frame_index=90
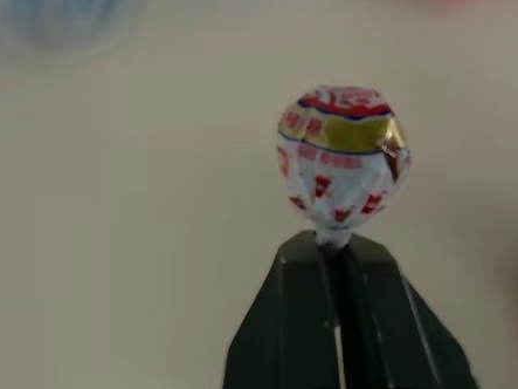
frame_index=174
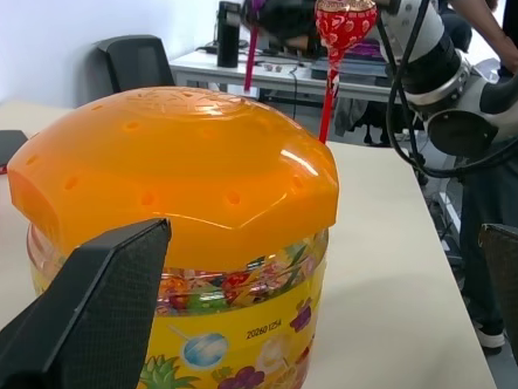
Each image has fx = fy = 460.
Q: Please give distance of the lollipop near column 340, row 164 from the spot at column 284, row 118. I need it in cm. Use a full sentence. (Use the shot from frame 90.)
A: In the real scene, the lollipop near column 340, row 164 and the spot at column 284, row 118 are separated by 1.8 cm, point to point.
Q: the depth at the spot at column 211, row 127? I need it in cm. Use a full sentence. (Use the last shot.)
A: The spot at column 211, row 127 has a depth from the camera of 16.8 cm.
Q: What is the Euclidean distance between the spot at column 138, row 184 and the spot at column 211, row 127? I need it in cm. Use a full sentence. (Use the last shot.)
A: The distance of the spot at column 138, row 184 from the spot at column 211, row 127 is about 4.0 cm.
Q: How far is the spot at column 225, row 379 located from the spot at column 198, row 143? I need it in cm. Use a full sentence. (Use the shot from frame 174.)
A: A string stretched from the spot at column 225, row 379 to the spot at column 198, row 143 would measure 8.2 cm.
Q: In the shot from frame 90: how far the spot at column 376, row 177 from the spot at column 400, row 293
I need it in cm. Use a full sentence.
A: The distance of the spot at column 376, row 177 from the spot at column 400, row 293 is about 2.1 cm.
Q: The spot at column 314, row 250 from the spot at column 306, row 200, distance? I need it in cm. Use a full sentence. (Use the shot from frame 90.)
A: Measured in 3D, the distance from the spot at column 314, row 250 to the spot at column 306, row 200 is 0.9 cm.
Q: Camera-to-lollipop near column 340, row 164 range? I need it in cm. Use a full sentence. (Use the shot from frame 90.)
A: The distance between the camera and the lollipop near column 340, row 164 comes out to 8.2 cm.
